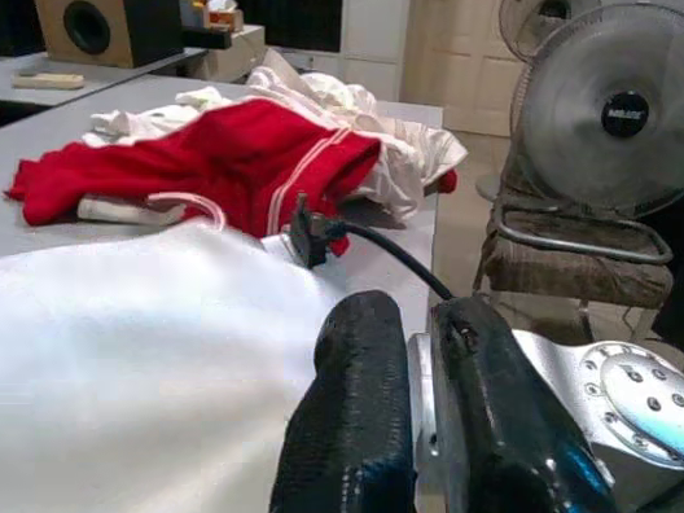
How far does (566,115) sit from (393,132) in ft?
2.16

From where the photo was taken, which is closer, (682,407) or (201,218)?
(682,407)

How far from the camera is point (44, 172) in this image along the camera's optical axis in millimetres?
633

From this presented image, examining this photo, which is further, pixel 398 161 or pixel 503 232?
pixel 503 232

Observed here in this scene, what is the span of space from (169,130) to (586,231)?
101.7cm

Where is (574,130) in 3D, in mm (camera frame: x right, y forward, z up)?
(531, 1176, 289)

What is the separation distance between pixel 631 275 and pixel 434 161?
0.78 meters

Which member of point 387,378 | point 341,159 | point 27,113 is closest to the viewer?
point 387,378

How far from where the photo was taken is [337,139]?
0.58 m

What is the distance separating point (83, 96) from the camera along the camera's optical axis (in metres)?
0.98

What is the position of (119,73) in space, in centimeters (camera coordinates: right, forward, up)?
(-47.4, 115.3, 39.1)

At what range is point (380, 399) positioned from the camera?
6.5 cm

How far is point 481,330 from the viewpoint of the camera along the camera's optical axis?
75 mm

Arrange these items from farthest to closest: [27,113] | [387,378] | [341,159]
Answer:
[27,113] → [341,159] → [387,378]

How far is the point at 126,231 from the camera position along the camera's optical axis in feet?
1.94

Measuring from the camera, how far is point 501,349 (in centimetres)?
7.1

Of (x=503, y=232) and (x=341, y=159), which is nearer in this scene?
(x=341, y=159)

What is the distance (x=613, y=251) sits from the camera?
48.32 inches

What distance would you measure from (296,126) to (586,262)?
92.6 centimetres

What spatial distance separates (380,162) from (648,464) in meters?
0.48

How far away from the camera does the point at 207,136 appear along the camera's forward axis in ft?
1.79

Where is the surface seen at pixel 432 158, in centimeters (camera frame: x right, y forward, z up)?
(12.0, 69.4, 12.9)

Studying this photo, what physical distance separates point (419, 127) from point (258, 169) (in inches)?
11.04
